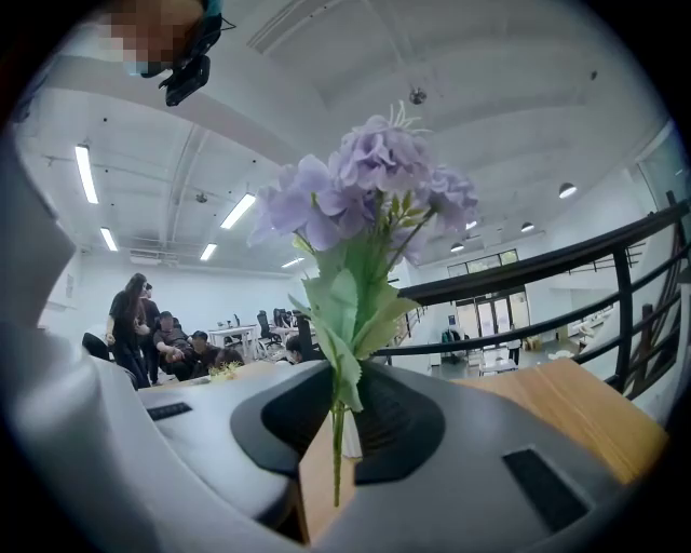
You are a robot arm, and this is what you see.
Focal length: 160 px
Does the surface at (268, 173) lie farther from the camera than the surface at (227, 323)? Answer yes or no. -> No
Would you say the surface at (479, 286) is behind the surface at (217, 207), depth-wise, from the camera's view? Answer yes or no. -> No
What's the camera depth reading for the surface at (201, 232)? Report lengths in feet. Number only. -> 12.3
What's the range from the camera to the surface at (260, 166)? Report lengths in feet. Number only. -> 7.8
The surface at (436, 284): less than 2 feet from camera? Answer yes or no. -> Yes
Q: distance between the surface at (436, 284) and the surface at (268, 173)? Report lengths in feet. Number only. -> 10.9
